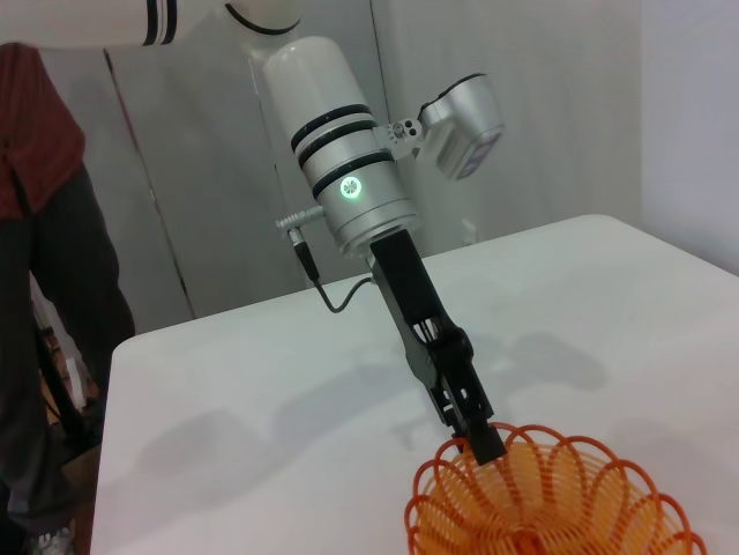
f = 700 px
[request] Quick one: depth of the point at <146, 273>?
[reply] Roughly 191.6 centimeters from the viewpoint.
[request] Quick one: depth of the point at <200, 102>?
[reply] Roughly 175.5 centimeters from the viewpoint.
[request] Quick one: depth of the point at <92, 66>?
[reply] Roughly 164.9 centimeters from the viewpoint.
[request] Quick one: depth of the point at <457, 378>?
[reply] Roughly 38.5 centimeters from the viewpoint.
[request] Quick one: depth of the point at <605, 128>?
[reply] Roughly 90.5 centimeters from the viewpoint.
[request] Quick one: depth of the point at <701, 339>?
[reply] Roughly 59.3 centimeters from the viewpoint.
